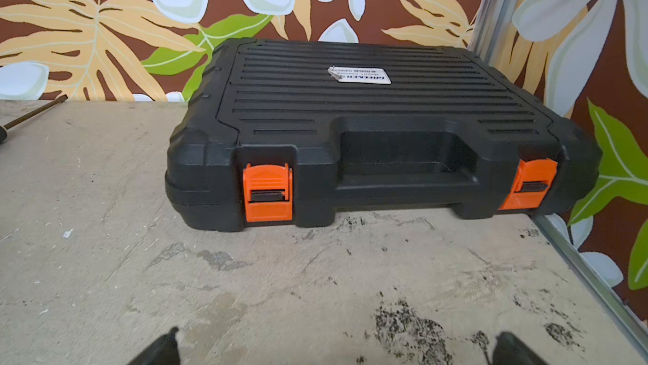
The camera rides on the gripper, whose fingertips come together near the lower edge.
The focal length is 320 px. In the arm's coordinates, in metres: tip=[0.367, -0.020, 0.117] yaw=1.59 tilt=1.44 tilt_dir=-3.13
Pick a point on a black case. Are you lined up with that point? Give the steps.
Black case: at (372, 123)
Spot straight below the gripper: below the picture
Error right in the picture ≈ 0.032 m
Error up in the picture ≈ 0.194 m
Picture right, in the arm's axes = (cos(yaw), sin(yaw)) = (cos(1.59), sin(1.59)) = (-0.019, 1.000)
Picture up, in the arm's axes = (-sin(yaw), cos(yaw)) = (-1.000, -0.019)
Move = error right · picture right + error up · picture up = 0.032 · (-0.019, 1.000) + 0.194 · (-1.000, -0.019) = (-0.195, 0.028) m
New position = tip + move = (0.367, -0.020) + (-0.195, 0.028) = (0.172, 0.008) m
Distance to move = √((-0.195)² + 0.028²) = 0.197 m
Lined up (within 0.02 m)? 0.197 ≥ 0.02, so no
